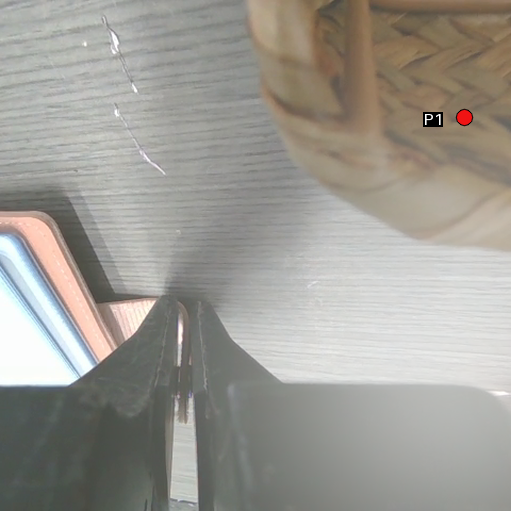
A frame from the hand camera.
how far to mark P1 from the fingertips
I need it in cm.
10.8

